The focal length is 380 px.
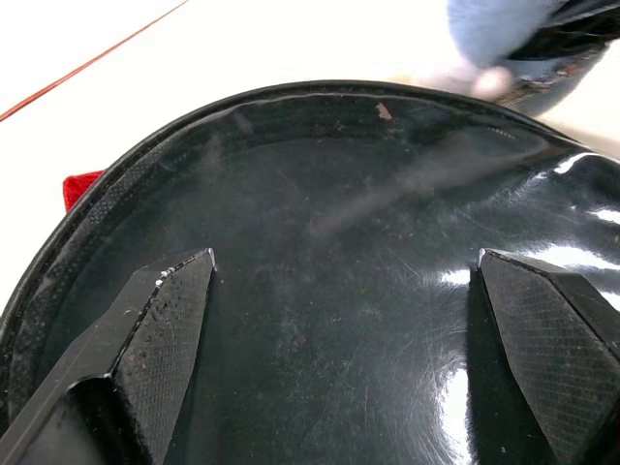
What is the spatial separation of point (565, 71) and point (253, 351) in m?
0.164

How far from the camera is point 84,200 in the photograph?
3.93 inches

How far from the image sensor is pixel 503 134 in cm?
12.8

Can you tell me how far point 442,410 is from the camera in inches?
3.47

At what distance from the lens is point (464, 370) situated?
9.3 cm

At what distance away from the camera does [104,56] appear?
170mm

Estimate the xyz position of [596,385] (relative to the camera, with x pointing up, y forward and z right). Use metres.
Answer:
(-0.024, 0.060, 0.046)

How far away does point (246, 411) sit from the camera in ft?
0.290

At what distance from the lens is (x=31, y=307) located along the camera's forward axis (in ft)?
0.288

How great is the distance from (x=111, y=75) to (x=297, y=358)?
146 mm

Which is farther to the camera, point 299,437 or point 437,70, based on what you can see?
point 437,70

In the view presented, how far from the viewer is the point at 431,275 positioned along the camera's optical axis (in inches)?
4.23

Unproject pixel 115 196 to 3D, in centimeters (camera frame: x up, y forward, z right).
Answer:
(1.0, 10.4, -5.3)

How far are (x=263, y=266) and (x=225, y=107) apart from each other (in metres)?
0.050

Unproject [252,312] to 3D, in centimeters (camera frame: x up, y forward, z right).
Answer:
(-2.1, 10.2, -1.5)

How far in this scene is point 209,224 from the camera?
0.116 meters

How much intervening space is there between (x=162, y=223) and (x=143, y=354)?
0.181 feet

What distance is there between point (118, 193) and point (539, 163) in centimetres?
13.1

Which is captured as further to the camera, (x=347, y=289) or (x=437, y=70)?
(x=437, y=70)

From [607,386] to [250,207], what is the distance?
0.095m
